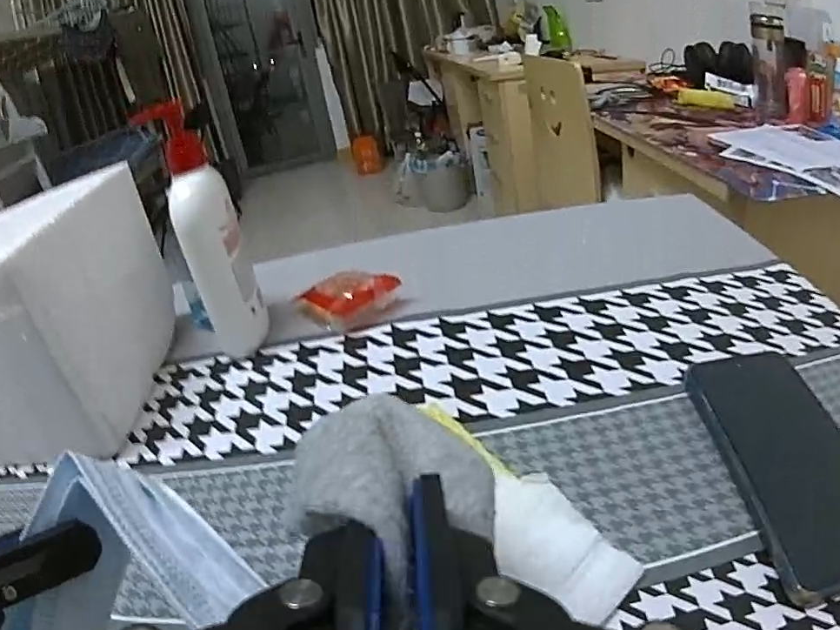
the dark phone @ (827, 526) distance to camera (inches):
7
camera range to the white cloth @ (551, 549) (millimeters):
207
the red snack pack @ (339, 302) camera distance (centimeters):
40
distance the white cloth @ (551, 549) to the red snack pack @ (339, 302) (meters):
0.25
